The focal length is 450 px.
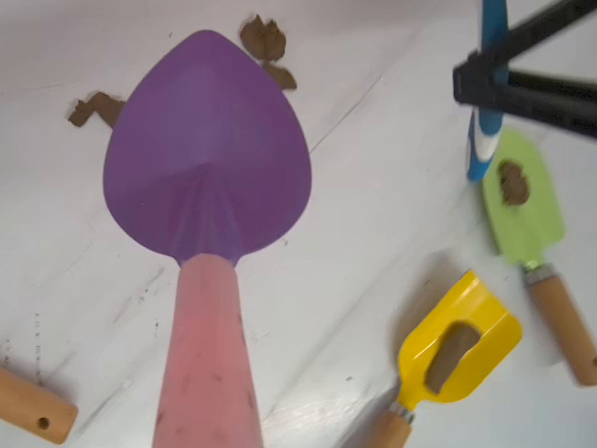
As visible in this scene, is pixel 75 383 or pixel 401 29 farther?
pixel 401 29

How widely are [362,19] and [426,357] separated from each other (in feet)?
0.758

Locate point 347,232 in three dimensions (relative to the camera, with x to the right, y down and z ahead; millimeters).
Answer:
(31, 7, 337)

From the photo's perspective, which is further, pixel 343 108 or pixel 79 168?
pixel 343 108

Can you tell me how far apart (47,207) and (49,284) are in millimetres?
44

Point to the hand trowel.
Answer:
[206, 167]

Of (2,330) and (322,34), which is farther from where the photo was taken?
(322,34)

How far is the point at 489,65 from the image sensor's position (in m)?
0.220

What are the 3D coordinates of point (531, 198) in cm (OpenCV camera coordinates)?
(17.4, -1.5, 40.0)

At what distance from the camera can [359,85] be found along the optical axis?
34.7cm

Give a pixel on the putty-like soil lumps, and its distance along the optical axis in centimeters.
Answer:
(262,39), 31.6 centimeters

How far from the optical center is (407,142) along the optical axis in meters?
0.362

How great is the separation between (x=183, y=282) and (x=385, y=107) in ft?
0.894

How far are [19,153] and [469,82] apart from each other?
239 millimetres

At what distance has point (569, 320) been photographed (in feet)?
1.246

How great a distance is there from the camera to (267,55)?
0.316 m

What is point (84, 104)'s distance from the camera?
0.863ft

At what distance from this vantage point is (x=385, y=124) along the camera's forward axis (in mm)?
355

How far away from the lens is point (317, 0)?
13.31 inches
